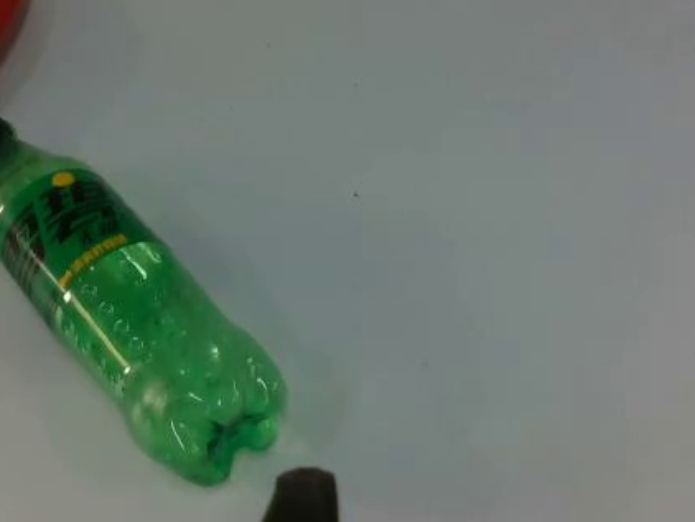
Input: Could you estimate how far the spot at 669,293 is from the camera? A rough figure will do.
Output: 0.49 metres.
Input: Compute the norm of the vector from the spot at 669,293 to the spot at 593,190. A rough figure will do.
Output: 0.07 metres.
Input: Distance between the spot at 526,521 and the spot at 46,112 please
A rough figure will do.
Output: 0.35 metres.
Input: Looking at this photo, is the spot at 534,15 or the spot at 593,190 farther from where the picture was taken?
Output: The spot at 534,15.
Input: Estimate the camera's range to the spot at 526,521. A rough figure will do.
Output: 0.41 metres.
Input: Tell me how far into the scene the spot at 226,356 sits, measured from the camera. A rough figure will do.
Output: 0.42 metres.
Input: Would the spot at 46,112 be more than 0.3 metres from the camera in this shot?
Output: Yes.
Input: Range to the spot at 557,284? A rough figure will do.
Output: 0.49 metres.
